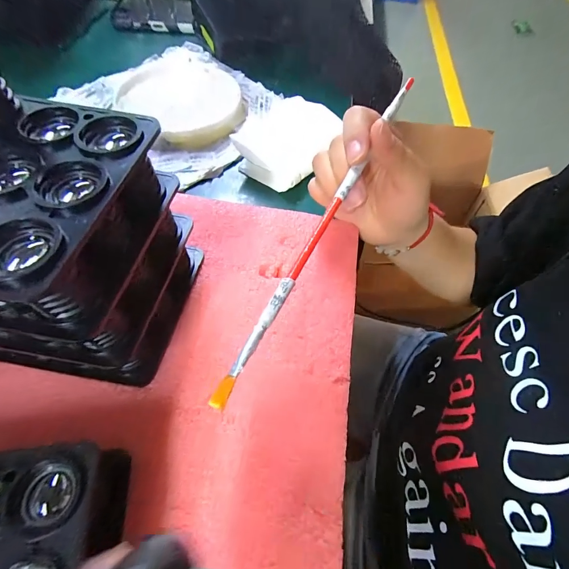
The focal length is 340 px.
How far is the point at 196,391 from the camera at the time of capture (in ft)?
0.657

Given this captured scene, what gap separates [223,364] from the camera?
0.682 ft

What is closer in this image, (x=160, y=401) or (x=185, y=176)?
(x=160, y=401)

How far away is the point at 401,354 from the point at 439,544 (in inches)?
10.54

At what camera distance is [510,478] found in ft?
0.631

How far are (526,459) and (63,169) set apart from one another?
0.285 metres

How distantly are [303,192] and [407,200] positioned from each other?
9.7 centimetres

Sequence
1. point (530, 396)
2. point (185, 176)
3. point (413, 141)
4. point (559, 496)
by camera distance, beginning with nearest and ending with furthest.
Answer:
point (559, 496), point (530, 396), point (185, 176), point (413, 141)

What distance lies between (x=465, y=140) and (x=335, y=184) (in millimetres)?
897

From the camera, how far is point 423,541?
0.856 feet

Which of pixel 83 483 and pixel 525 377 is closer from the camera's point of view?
pixel 83 483

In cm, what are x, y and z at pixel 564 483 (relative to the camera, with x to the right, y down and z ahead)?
(14.8, 10.5, 17.2)

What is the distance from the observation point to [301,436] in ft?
0.619

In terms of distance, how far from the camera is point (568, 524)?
0.160 m

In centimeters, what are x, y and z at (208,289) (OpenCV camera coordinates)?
(-5.1, 0.3, 23.6)

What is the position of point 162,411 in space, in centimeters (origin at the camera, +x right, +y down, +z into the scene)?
(-6.7, 7.0, 19.7)

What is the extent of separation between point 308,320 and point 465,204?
0.978 m

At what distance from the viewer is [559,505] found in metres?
0.167

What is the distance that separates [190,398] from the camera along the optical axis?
7.82 inches

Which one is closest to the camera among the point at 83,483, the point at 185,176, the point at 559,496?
the point at 83,483

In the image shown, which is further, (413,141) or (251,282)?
(413,141)

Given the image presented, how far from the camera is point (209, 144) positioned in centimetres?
32.1

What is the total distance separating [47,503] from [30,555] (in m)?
0.016
